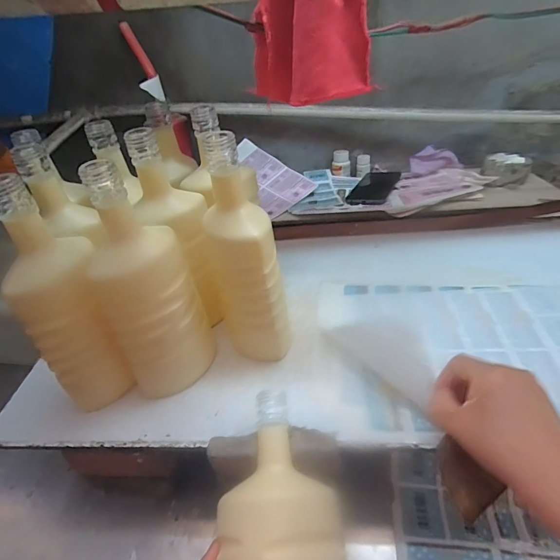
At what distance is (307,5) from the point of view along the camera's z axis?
1.174ft

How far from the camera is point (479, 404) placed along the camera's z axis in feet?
0.97

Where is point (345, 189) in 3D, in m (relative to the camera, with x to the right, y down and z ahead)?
(0.134, -0.186, 0.754)

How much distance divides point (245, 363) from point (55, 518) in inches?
11.41

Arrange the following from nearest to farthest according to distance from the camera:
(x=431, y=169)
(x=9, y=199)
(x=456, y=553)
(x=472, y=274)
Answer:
1. (x=9, y=199)
2. (x=456, y=553)
3. (x=472, y=274)
4. (x=431, y=169)

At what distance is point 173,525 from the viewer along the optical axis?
1.390 feet

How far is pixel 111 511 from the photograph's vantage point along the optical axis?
1.422ft

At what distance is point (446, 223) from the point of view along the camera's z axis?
2.038 ft

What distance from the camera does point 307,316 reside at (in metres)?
0.49

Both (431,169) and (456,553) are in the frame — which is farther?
(431,169)

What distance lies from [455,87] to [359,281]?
0.50m

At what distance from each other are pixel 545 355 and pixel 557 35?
61.6 cm

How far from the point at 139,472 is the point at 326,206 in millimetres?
517

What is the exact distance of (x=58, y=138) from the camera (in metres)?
0.67

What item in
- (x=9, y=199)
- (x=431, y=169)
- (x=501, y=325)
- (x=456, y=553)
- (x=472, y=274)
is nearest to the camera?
(x=9, y=199)

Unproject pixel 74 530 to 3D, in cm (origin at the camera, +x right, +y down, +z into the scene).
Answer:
(-23.6, 28.8, 42.1)

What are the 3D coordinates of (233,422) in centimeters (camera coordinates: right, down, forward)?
(-4.8, 14.9, 38.4)

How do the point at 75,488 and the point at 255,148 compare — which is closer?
the point at 75,488

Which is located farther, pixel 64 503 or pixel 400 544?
pixel 64 503

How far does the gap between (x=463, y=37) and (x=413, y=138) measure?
189 mm

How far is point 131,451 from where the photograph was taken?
0.38 m

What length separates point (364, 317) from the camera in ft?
1.57

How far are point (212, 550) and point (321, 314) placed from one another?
0.29 metres
